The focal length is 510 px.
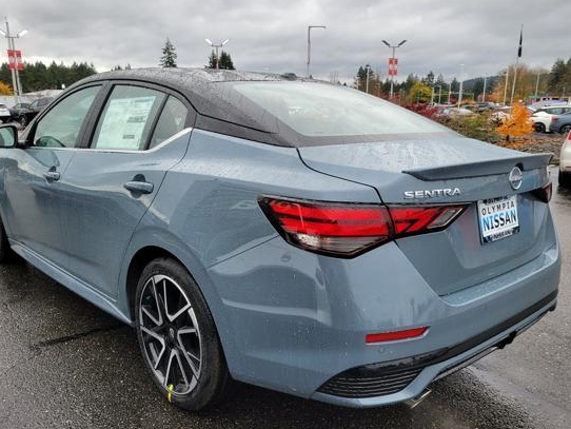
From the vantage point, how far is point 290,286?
5.92ft

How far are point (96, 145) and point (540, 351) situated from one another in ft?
9.63

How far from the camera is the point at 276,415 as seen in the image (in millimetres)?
2411

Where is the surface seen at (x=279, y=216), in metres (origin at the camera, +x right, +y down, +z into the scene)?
(-0.02, 0.01, 1.82)

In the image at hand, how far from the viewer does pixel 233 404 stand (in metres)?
2.48

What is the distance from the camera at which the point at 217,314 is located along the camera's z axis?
206 cm

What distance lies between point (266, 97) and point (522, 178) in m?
1.22

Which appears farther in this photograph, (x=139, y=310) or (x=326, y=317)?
(x=139, y=310)

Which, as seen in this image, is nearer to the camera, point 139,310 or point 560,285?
point 139,310

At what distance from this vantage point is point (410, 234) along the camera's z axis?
1.79m

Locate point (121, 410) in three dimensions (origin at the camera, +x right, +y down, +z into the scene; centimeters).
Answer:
(-79, 94, 244)

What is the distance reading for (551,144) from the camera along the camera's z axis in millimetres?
18373

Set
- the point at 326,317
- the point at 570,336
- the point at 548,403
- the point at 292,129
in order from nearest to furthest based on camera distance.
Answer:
the point at 326,317
the point at 292,129
the point at 548,403
the point at 570,336

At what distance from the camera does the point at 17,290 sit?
3998 mm

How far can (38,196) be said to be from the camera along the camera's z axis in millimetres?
3440

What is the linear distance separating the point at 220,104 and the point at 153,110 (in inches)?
20.2

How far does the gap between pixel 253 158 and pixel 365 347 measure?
85 centimetres

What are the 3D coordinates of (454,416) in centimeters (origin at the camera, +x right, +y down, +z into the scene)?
(81, 96, 244)

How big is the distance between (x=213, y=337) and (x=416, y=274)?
2.92ft

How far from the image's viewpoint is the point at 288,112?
2.39 m

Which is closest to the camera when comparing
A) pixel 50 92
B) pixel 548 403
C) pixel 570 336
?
pixel 548 403

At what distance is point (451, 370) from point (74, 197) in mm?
2234

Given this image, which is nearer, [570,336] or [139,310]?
[139,310]
